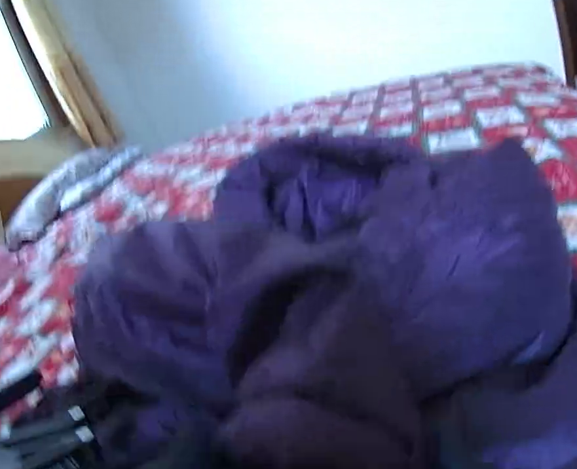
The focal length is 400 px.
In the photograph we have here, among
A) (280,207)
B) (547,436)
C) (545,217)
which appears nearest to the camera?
(547,436)

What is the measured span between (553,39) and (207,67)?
1924mm

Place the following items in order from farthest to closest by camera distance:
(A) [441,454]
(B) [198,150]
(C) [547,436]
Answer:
(B) [198,150] → (C) [547,436] → (A) [441,454]

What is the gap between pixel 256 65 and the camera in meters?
2.14

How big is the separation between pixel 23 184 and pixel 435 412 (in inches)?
73.70

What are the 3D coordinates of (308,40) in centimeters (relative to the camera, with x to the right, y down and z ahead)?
(8.9, -107.3, 201.2)

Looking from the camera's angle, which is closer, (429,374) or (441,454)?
(441,454)

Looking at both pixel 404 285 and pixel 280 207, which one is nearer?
pixel 404 285

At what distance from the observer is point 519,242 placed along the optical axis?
216mm

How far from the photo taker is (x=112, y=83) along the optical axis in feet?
7.34

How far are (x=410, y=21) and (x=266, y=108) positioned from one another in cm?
94.4

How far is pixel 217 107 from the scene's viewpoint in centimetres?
230.3

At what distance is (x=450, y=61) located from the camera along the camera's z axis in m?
1.88

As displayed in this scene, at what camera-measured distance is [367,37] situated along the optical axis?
1930 mm

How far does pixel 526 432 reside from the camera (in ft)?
0.42

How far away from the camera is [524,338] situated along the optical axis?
170 millimetres

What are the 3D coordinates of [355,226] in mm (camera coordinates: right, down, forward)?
(59, -7, 356)

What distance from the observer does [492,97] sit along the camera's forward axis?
2.298 ft

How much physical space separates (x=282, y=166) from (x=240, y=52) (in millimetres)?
1924

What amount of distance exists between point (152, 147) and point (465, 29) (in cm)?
198.6

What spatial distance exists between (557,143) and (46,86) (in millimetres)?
2264

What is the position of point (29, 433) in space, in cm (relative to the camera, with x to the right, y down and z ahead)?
(-13.8, 9.3, 15.7)

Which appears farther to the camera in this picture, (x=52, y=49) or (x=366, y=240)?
(x=52, y=49)
